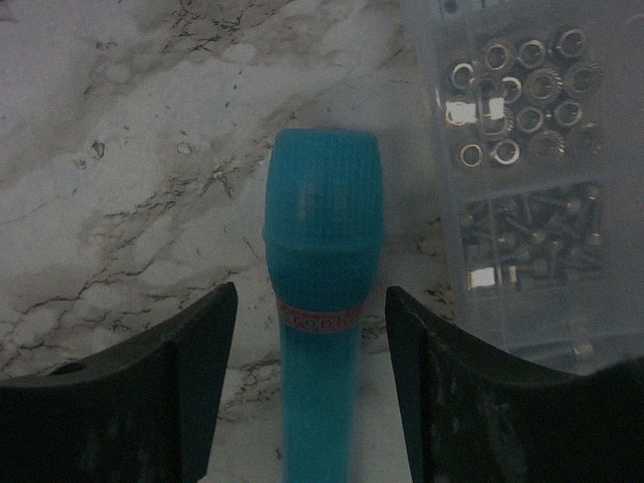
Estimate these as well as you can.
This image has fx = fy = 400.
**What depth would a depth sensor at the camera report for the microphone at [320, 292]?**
Around 13.6 cm.

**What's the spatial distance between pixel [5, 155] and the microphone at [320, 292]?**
16.8 cm

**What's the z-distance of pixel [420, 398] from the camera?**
It's 9.9 cm away.

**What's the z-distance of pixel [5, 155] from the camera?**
The depth is 18.4 cm.

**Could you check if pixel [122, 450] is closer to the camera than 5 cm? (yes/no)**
No

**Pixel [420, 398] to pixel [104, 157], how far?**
Just about 16.7 cm.

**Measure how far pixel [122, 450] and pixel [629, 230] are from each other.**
Estimated: 17.7 cm.

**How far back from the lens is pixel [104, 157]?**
It's about 17.8 cm away.

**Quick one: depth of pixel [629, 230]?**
Approximately 14.9 cm.

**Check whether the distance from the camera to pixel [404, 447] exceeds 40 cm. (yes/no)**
No

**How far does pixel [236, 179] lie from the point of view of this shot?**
Maybe 17.3 cm.

